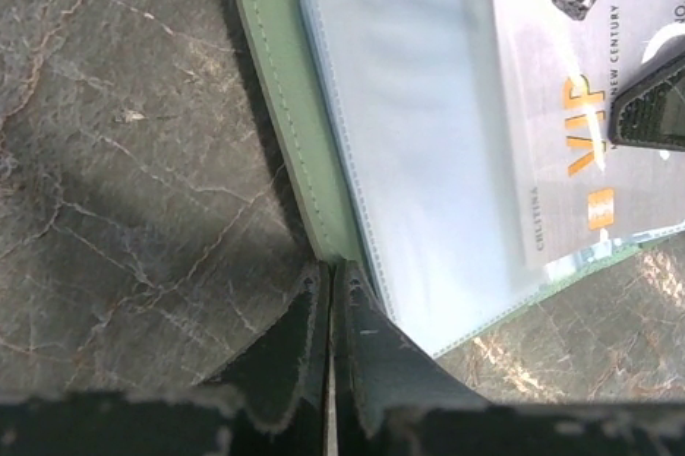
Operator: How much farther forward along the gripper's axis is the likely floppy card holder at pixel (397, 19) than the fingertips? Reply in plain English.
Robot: 1.6 inches more.
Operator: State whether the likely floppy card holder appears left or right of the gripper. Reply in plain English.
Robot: right
